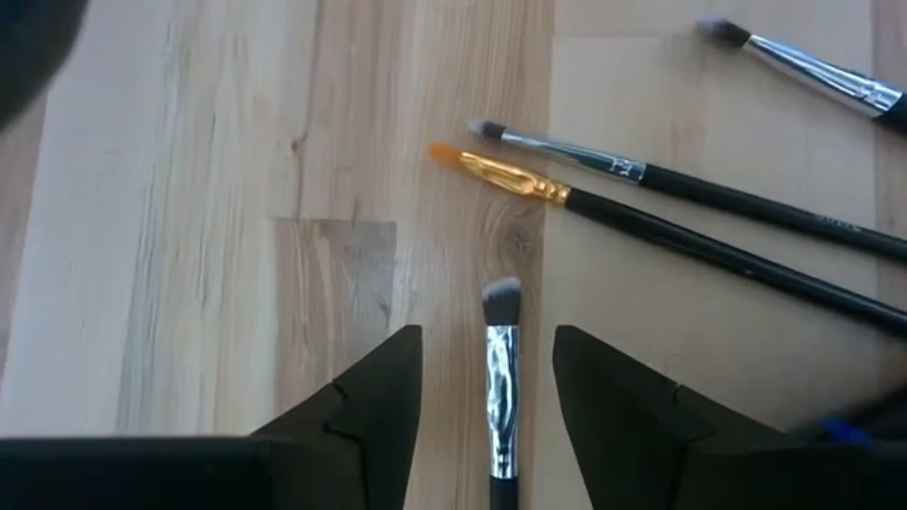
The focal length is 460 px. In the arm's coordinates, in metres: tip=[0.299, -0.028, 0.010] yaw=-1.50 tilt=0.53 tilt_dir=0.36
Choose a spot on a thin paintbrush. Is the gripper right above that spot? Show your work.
Thin paintbrush: pixel (502, 383)
Going straight down, the gripper lands at: (505, 338)
Offset right in the image: about -0.001 m
Offset up in the image: about -0.013 m
Image right, in the arm's axes = (cos(yaw), sin(yaw)) = (cos(-1.50), sin(-1.50)) = (0.071, -0.997)
Image up, in the arm's axes = (-sin(yaw), cos(yaw)) = (0.997, 0.071)
Move = offset right * image right + offset up * image up = -0.001 * (0.071, -0.997) + (-0.013) * (0.997, 0.071) = (-0.013, 0.000) m
Goal = tip + move = (0.299, -0.028) + (-0.013, 0.000) = (0.286, -0.028) m
Distance to move = sqrt((-0.013)^2 + 0.000^2) = 0.013 m
Lined up (within 0.02 m)? 0.013 < 0.02, so yes
